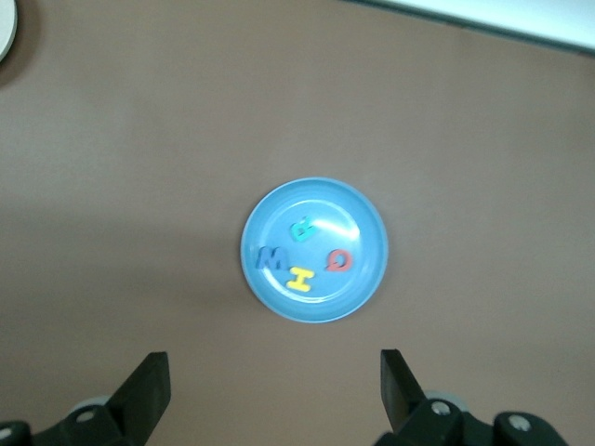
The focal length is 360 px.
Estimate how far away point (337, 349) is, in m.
0.51
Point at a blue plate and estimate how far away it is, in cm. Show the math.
Pixel: (314, 250)
Opposite edges: (249, 217), (379, 282)
Size in the image = √((379 - 249)² + (282 - 217)²) = 145 px
Actual size ≈ 19.7 cm
Distance from the camera = focal length · actual size / size in the image = 360 · 19.7 / 145 = 48.9 cm
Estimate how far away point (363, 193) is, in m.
0.51
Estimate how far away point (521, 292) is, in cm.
52.0
